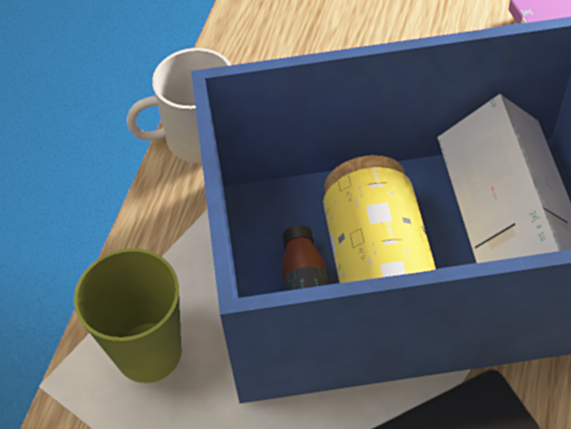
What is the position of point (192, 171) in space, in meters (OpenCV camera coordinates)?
(-0.102, -0.047, 1.005)

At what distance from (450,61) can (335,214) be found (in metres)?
0.181

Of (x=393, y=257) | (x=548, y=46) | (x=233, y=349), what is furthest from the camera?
(x=548, y=46)

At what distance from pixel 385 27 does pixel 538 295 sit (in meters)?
0.473

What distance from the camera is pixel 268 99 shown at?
2.901 ft

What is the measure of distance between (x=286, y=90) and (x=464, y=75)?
0.174 m

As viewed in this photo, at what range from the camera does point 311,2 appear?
1.148 m

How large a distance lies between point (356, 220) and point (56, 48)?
1.483m

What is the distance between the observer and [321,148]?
0.956 meters

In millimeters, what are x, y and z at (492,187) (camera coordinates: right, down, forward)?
(195, -25, 874)

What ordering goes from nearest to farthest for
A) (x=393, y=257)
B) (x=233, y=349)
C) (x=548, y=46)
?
1. (x=233, y=349)
2. (x=393, y=257)
3. (x=548, y=46)

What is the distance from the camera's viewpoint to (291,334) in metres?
0.749

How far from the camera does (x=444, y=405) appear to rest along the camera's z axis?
826 mm

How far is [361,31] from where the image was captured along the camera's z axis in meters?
1.114

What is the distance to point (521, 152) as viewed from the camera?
86.3cm

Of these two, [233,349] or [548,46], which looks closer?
[233,349]

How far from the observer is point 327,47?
3.616ft

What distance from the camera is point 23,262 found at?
5.935 feet

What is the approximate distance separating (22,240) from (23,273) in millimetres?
80

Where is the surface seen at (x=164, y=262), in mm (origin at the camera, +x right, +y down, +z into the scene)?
(-106, 42, 802)

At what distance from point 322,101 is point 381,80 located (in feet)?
0.197
